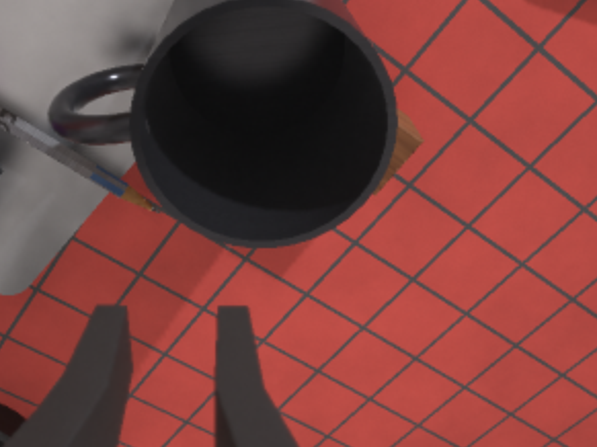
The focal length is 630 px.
Question: What depth would a depth sensor at the camera report for the mug at (251, 105) in inches?
Answer: 11.3

Question: Depth to the pencil at (19, 128), please. Use inches.
Answer: 10.9

Question: Guess how far the spot at pixel (388, 138) is from the lens. Use inches.
Answer: 7.8

Question: What distance separates the pencil at (19, 128) from the spot at pixel (138, 122) in inches?
Answer: 4.7

Question: What's the z-distance of the spot at pixel (70, 95) from the camera in inches?
Answer: 9.0

Question: does the spot at pixel (319, 103) exceed 20 in in distance from the camera
(yes/no)
Answer: No

Question: Which of the spot at pixel (163, 392) or the spot at pixel (193, 218) is the shorter distance from the camera?
Answer: spot at pixel (193, 218)

